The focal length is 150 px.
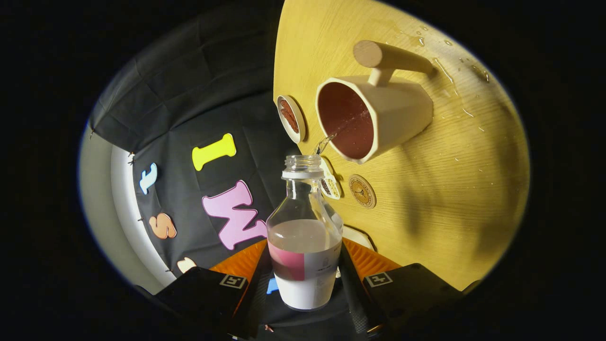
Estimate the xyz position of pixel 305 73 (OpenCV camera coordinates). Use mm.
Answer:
(-6, -299, 311)

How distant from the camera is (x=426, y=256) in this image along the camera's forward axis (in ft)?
0.687

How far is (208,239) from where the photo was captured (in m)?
0.653

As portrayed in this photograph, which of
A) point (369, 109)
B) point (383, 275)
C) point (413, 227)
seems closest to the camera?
point (383, 275)

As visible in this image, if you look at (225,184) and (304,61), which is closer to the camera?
(304,61)

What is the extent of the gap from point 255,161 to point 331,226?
733 millimetres

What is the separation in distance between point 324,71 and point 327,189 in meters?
0.400

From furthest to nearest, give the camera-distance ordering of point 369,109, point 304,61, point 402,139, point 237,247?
point 237,247 → point 304,61 → point 402,139 → point 369,109

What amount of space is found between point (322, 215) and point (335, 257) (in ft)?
0.139

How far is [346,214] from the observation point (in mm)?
511

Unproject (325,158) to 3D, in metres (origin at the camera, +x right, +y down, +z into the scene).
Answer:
(0.051, -0.062, 0.457)

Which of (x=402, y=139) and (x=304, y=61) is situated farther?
(x=304, y=61)

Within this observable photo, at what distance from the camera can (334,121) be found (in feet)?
0.516

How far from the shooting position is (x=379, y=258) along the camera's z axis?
0.094m

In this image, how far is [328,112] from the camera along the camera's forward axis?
0.150 metres

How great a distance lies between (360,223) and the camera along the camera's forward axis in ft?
1.444

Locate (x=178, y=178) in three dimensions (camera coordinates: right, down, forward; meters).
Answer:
(-0.788, 0.015, 0.704)

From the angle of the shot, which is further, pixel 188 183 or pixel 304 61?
pixel 188 183

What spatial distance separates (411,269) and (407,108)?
0.136m

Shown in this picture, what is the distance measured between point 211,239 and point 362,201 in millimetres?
787

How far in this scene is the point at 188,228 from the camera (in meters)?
0.651

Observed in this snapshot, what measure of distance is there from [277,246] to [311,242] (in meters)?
0.026

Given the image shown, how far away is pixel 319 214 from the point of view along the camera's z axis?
0.109 m
